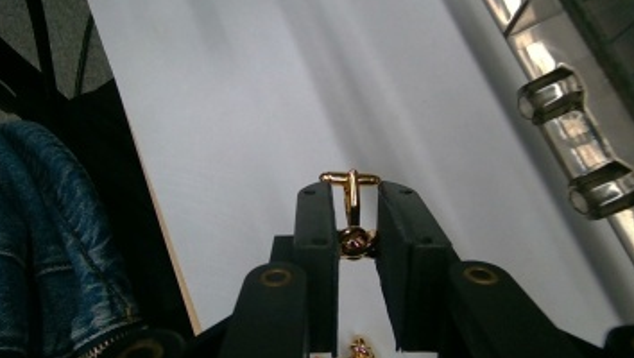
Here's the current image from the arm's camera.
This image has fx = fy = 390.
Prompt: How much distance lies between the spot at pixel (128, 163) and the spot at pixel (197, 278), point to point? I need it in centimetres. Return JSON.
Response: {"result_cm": 12.7}

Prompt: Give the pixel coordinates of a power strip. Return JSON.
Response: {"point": null}

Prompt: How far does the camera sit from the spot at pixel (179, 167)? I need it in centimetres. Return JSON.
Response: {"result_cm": 18.4}

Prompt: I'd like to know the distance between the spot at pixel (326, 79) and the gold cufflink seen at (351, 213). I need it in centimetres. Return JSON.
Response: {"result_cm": 10.7}

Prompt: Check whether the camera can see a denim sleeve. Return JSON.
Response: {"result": true}

